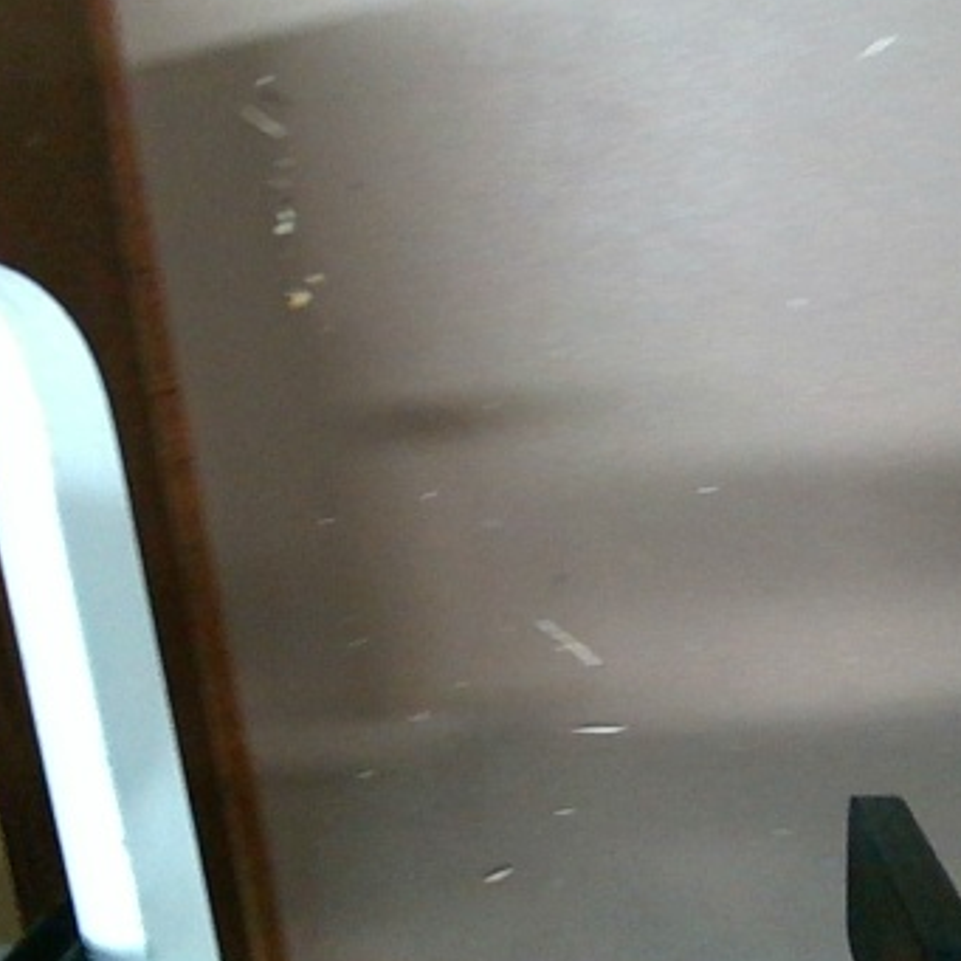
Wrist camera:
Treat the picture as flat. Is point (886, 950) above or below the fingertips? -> below
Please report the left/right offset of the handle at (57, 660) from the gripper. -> 4.5 centimeters to the left
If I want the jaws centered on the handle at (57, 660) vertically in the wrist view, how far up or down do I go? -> 4.2 centimeters up
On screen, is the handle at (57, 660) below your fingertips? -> no
